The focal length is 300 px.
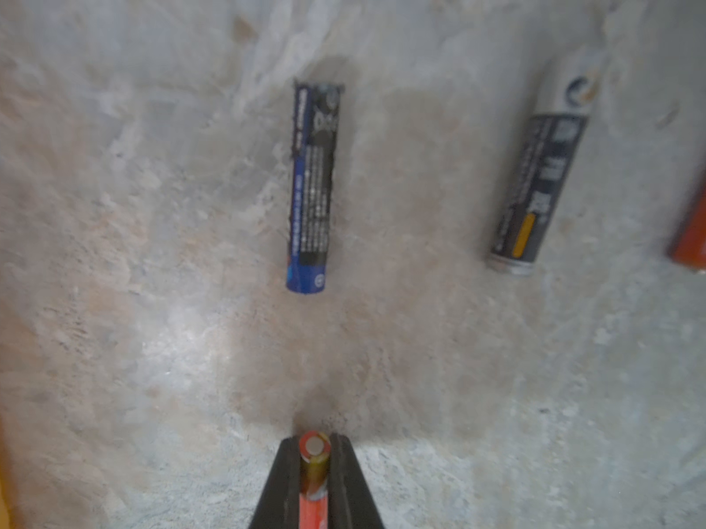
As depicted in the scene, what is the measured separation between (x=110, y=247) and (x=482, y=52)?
0.329ft

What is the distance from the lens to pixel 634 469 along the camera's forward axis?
0.116m

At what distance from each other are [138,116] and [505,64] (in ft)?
0.275

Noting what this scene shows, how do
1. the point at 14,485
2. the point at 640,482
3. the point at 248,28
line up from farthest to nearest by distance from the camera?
1. the point at 640,482
2. the point at 14,485
3. the point at 248,28

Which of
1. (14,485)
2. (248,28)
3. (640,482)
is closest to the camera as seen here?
(248,28)

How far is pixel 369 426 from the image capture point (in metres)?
0.099

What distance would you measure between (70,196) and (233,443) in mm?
85

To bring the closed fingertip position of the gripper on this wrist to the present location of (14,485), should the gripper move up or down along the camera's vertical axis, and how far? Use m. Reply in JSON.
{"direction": "down", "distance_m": 0.021}

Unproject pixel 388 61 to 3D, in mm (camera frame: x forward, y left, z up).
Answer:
(69, -7, 42)

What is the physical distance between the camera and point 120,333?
3.11 inches

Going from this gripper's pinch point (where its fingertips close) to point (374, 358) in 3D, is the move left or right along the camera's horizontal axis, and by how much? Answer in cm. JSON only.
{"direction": "right", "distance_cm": 1.9}

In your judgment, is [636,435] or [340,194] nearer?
[340,194]

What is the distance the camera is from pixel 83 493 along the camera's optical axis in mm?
94

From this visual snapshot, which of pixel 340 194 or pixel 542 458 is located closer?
pixel 340 194

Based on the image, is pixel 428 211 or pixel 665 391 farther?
pixel 665 391

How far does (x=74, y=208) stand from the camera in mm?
68

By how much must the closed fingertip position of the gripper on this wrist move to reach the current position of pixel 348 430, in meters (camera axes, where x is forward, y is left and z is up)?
(0.007, -0.011, 0.003)

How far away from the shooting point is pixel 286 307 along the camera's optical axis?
0.273 ft

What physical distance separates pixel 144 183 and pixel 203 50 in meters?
0.032

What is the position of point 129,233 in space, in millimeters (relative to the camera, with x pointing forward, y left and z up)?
(72, 59, 8)

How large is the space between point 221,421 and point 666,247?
0.136 metres

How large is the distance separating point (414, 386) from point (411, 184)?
0.058 metres

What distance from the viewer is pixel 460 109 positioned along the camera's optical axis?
7.4 centimetres

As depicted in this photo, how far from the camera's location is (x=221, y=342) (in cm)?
8.4

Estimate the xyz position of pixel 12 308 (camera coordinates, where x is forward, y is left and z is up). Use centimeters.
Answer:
(7.3, 9.9, -1.2)

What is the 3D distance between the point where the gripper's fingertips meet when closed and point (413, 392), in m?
0.036

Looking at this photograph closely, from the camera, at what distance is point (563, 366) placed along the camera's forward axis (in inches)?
3.92
